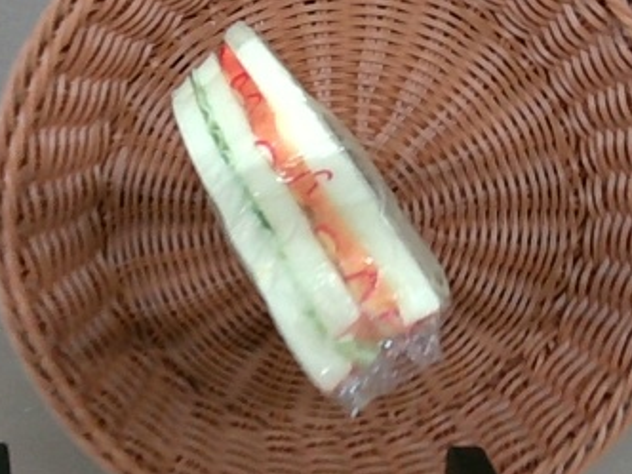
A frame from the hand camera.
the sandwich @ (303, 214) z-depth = 9.5 inches
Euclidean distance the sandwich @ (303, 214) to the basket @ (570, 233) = 6.2 inches
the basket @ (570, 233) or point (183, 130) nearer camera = Point (183, 130)
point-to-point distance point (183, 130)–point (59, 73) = 2.1 inches
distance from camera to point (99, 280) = 13.2 inches
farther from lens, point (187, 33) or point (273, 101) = Point (187, 33)
